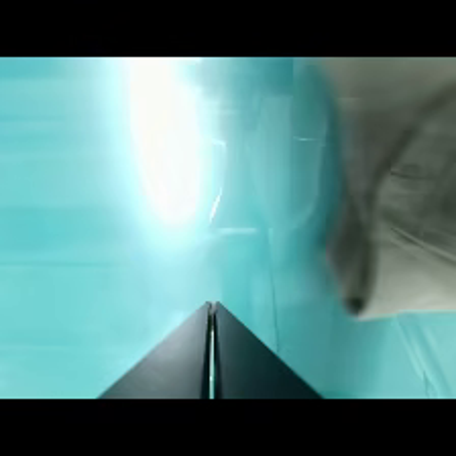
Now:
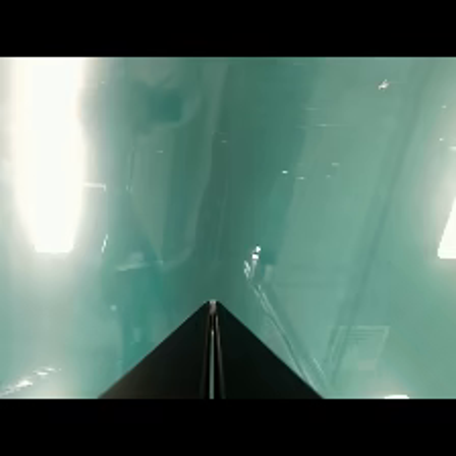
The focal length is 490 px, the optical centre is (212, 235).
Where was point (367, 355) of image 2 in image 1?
[445, 341]
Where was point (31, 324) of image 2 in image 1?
[77, 307]
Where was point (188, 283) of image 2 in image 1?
[223, 266]
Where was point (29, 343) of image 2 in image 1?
[79, 324]
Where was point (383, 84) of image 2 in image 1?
out of view
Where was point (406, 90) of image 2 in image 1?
out of view
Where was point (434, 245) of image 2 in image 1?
out of view
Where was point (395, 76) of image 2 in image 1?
out of view
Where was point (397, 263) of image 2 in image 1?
out of view
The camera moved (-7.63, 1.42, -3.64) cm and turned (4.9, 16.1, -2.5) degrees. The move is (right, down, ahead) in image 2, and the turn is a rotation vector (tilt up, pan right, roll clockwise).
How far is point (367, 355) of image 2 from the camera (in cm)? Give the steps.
Match in image 1: (445, 341)
Lens distortion: small
Without the rotation = (445, 341) rotated by (-4.9, -16.1, 2.5) degrees = (290, 382)
Shift in x = 290 - 367 = -77 px
Pixels from centre = 290 - 212 = 78 px
Depth = (focal length × move right - pixels from centre × move ahead) / shift = (490 × (-7.63) - 78 × (-3.64)) / (-77) = (-3738.7 - (-283.92)) / (-77) = -3454.78 / (-77) = 44.9 cm
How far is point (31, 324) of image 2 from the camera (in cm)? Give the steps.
Match in image 1: (77, 307)
Lens distortion: small
Without the rotation = (77, 307) rotated by (-4.9, -16.1, 2.5) degrees = (-97, 353)
Shift in x = -97 - 31 = -128 px
Pixels from centre = -97 - 212 = -309 px
Depth = (focal length × move right - pixels from centre × move ahead) / shift = (490 × (-7.63) - (-309) × (-3.64)) / (-128) = (-3738.7 - 1124.76) / (-128) = -4863.46 / (-128) = 38.0 cm
